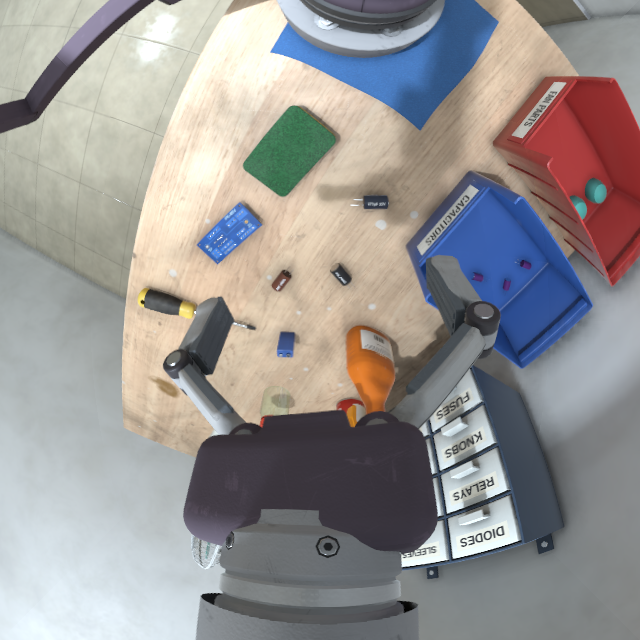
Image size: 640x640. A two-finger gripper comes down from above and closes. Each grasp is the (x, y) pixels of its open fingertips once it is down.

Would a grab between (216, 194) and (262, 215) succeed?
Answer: No

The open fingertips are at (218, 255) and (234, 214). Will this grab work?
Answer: No

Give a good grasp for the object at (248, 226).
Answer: [[213, 216], [245, 248]]

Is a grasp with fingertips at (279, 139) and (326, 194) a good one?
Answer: No

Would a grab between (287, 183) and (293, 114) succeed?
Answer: No

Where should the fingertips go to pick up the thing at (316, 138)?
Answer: [[261, 128], [318, 172]]

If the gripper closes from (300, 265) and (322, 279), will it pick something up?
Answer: No

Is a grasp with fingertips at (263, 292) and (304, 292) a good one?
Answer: No

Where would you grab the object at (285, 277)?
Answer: [[271, 270], [293, 283]]

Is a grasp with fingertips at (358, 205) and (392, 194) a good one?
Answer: Yes

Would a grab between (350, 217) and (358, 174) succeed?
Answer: No

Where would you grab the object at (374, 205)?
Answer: [[374, 214], [375, 185]]

